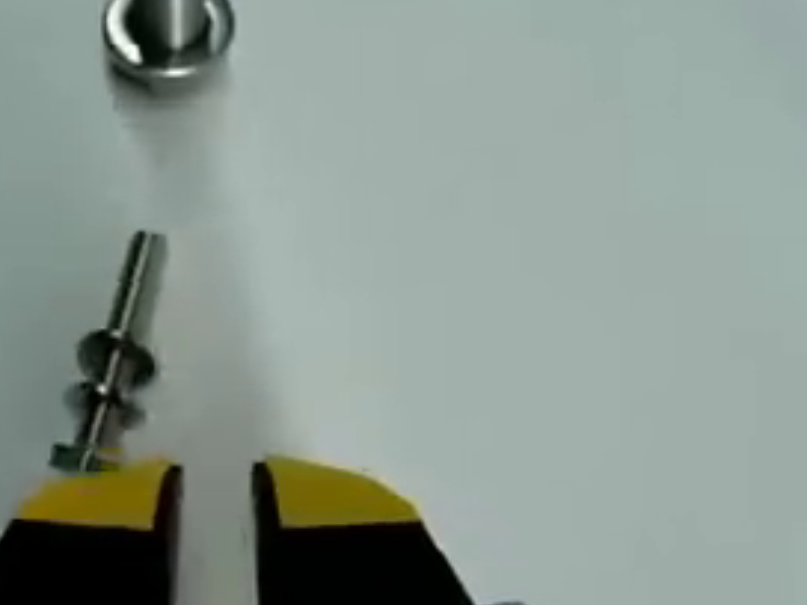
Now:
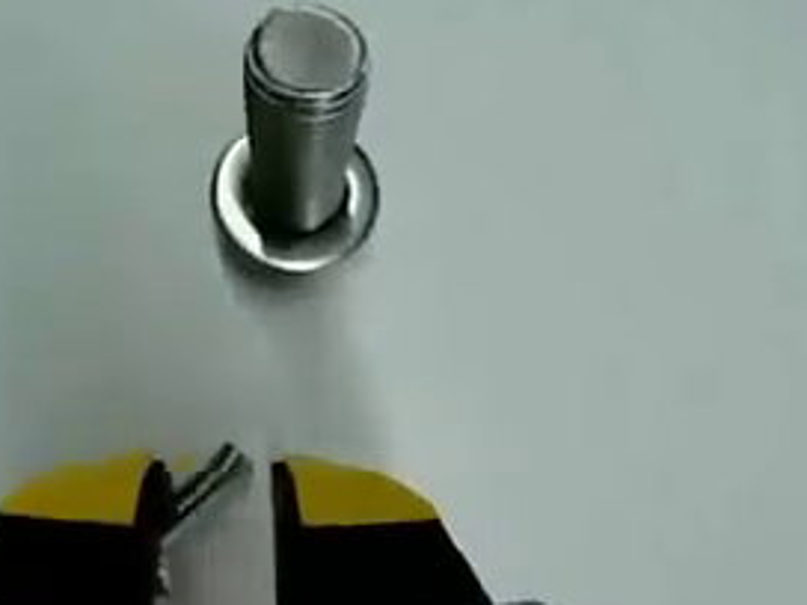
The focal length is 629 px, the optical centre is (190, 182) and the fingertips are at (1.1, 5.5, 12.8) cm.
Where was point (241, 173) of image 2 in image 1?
[126, 10]
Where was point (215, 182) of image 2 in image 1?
[108, 12]
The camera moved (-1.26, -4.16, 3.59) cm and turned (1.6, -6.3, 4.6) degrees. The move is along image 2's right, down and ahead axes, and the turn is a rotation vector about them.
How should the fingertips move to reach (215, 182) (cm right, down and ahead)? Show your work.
Same point in image 1: (108, 12)
Lens distortion: small
With the camera's turn undone = (108, 12) rotated by (-1.6, 6.3, -4.6) degrees = (165, 36)
Parallax in y = 36 - 182 = -146 px
Pixels from centre = 36 - 182 = -146 px
Depth = (focal length × move down - pixels from centre × move ahead) / parallax = (629 × (-4.16) - (-146) × 3.59) / (-146) = (-2616.64 - (-524.14)) / (-146) = -2092.5 / (-146) = 14.3 cm
Right of the camera = (x - centre x) × depth / focal length = (215 - 190) × 14.3 / 629 = 0.6 cm
Down from the camera = (y - centre y) × depth / focal length = (182 - 182) × 14.3 / 629 = 0.0 cm
From the fingertips = (right, down, depth) - fingertips = (0.6, 0.0, 14.3) - (1.1, 5.5, 12.8) = (-0.5, -5.5, 1.5) cm
Would the fingertips close on that exact spot? no
